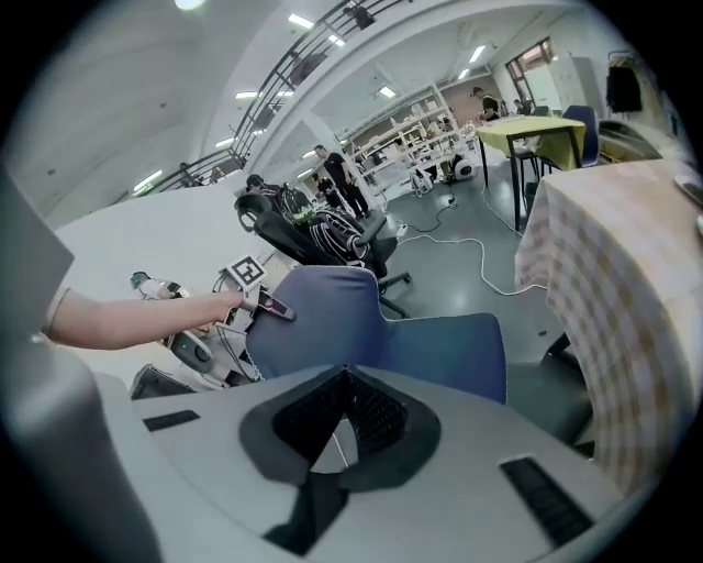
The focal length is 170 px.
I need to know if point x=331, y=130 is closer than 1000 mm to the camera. no
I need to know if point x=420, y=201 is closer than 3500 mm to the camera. yes
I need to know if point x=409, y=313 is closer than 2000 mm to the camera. yes
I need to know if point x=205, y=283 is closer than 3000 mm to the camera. yes
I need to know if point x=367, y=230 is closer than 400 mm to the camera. no
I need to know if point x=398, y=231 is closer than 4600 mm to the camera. yes
